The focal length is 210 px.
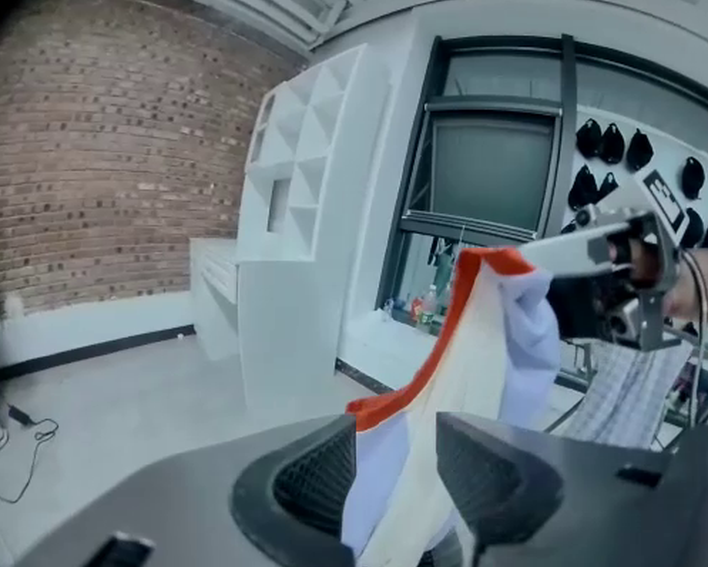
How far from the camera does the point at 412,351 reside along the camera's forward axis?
113.9 cm

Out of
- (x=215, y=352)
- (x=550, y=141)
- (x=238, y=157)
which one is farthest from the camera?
(x=238, y=157)

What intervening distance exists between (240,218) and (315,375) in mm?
1280

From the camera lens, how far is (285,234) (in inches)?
47.54

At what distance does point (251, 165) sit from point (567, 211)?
79.86 inches

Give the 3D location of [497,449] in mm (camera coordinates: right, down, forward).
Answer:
(46, 56, 49)

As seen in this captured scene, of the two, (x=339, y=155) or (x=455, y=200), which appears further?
(x=455, y=200)

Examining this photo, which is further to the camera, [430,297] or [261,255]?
[430,297]

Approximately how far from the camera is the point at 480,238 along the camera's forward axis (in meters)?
1.059

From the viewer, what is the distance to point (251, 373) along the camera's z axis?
0.883m

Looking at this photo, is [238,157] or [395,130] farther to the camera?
[238,157]

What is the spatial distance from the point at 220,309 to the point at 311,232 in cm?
74.8

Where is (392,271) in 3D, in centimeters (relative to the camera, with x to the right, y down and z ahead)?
(26.7, -8.7, 149.2)

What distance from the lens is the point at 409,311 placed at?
60.39 inches

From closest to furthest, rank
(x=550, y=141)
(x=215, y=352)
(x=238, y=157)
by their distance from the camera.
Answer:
(x=550, y=141)
(x=215, y=352)
(x=238, y=157)

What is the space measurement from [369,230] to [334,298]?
442 mm

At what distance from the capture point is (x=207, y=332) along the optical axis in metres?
1.257

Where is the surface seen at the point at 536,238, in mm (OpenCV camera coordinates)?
(910, -255, 855)

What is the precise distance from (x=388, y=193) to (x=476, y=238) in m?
0.592

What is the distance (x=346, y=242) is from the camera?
1152 mm

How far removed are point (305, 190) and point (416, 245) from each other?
0.862 metres

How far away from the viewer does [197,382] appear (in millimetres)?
1098

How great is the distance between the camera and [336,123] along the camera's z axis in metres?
0.902
